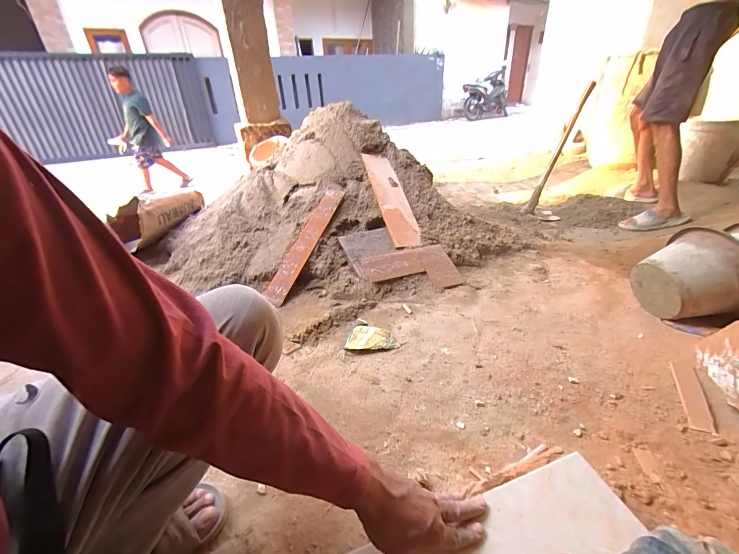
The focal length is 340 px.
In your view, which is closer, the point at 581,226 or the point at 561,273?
the point at 561,273

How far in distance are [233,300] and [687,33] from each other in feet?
7.820

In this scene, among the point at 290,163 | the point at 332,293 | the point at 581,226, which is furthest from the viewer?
the point at 581,226

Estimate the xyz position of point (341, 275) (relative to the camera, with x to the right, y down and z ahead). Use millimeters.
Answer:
(-86, -6, 1057)

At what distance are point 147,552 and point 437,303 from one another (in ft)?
2.579

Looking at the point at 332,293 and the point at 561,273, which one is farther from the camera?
the point at 561,273

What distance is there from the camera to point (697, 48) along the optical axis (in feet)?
5.208

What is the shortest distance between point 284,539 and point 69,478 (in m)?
0.302

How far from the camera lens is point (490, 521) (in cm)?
42.8

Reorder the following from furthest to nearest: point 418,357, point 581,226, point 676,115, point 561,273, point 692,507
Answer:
point 581,226
point 676,115
point 561,273
point 418,357
point 692,507

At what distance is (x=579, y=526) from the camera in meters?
0.424

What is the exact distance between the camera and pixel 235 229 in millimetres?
1272

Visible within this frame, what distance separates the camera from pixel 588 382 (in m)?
0.732

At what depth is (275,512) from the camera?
1.721 feet

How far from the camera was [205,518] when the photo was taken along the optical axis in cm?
49.7

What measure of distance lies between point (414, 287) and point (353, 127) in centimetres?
86.0

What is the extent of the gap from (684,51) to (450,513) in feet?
7.540

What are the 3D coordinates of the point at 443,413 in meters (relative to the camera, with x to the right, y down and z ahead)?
(0.148, 0.270, 0.668)

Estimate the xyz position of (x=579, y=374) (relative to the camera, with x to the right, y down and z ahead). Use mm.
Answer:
(468, 217, 747)

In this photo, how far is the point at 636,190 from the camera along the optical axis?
2269 mm

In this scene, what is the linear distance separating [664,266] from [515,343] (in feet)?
1.450

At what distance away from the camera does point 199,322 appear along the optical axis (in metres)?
0.296

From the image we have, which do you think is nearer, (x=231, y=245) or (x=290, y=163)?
(x=231, y=245)
